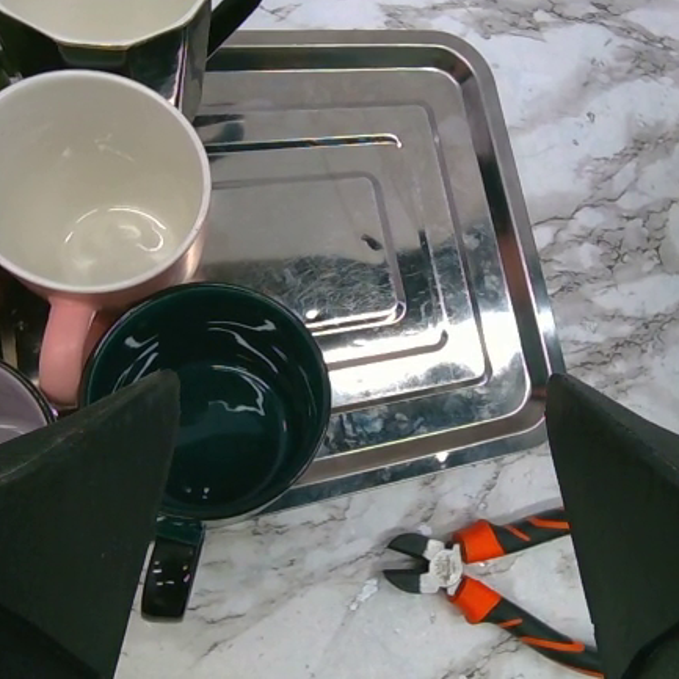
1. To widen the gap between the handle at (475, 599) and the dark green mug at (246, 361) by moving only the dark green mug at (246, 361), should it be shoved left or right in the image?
left
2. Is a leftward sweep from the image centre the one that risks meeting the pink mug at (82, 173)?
yes
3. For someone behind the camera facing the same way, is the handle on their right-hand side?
yes
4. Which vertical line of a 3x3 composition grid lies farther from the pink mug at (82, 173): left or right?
right
